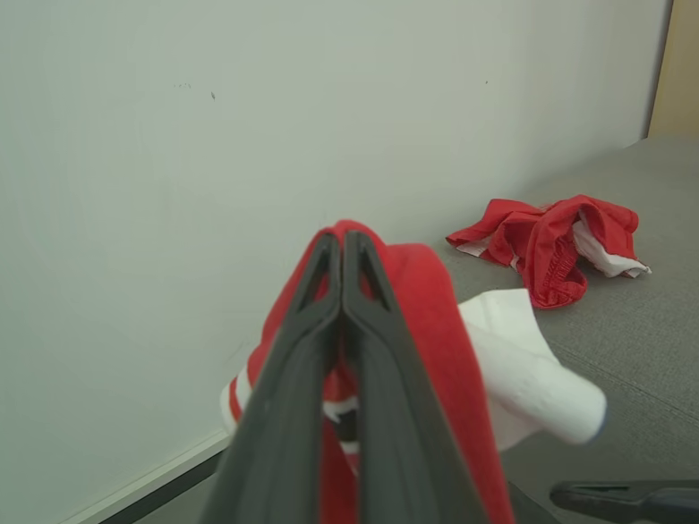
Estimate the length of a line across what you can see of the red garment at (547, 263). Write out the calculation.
Real size ≈ 12.0 cm
Edge pixels: (545, 206), (550, 307)
Size in pixels = √((550 - 545)² + (307 - 206)²) = 101 px
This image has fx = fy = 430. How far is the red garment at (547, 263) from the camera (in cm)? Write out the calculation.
Depth = focal length × real size / size in pixels = 430 × 12.0 / 101 = 51.1 cm
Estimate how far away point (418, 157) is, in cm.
80.7
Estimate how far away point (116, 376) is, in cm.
56.2
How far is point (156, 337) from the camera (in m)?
0.58
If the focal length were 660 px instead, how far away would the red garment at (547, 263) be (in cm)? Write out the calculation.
Depth = focal length × real size / size in pixels = 660 × 12.0 / 101 = 78.4 cm
